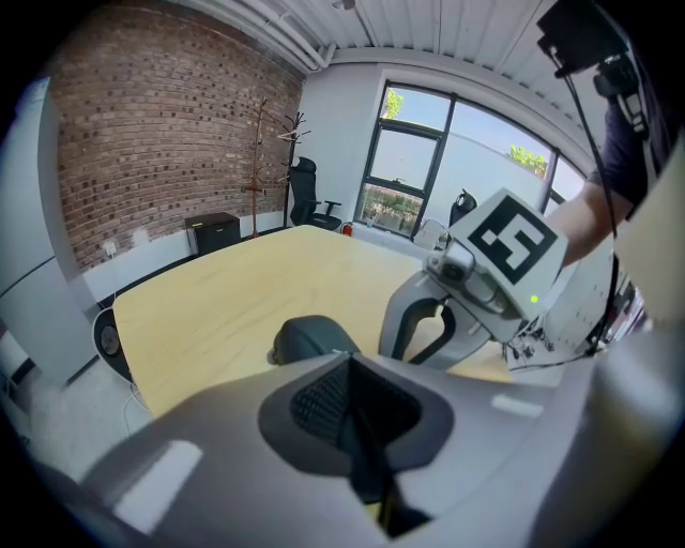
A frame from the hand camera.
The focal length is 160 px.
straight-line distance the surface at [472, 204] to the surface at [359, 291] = 1.49 m
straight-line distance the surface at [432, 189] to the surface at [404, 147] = 0.69 m
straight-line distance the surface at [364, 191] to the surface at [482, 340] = 2.43 m
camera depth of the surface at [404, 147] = 1.73 m
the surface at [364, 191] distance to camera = 2.17 m
